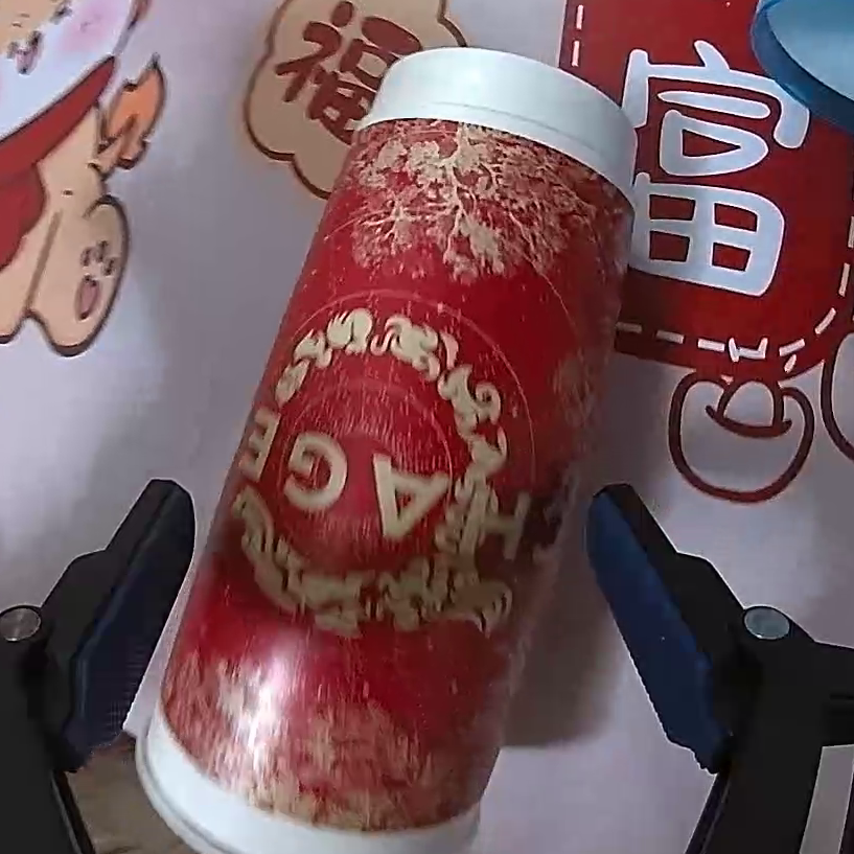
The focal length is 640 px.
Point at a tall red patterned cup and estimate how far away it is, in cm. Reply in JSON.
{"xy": [323, 740], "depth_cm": 9.2}
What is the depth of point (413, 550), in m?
0.099
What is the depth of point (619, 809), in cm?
14.4
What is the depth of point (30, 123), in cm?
26.7
